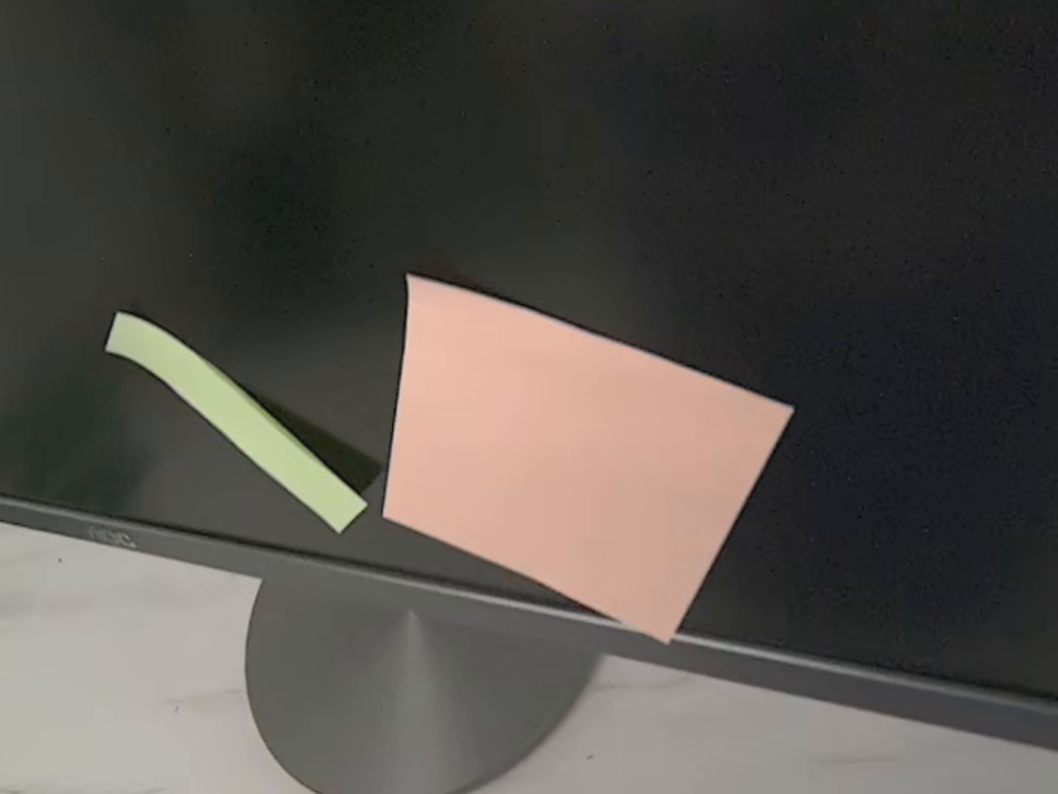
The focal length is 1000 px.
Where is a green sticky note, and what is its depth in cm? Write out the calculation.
Pixel: (142, 343)
Edges: (113, 320), (358, 516)
Span in the image = √((358 - 113)² + (516 - 320)²) = 314 px
Real span ≈ 7.8 cm
Distance from the camera = focal length · real span / span in the image = 1000 · 7.8 / 314 = 24.8 cm
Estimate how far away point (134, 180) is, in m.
0.212
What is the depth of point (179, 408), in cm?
27.5
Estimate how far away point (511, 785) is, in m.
0.457
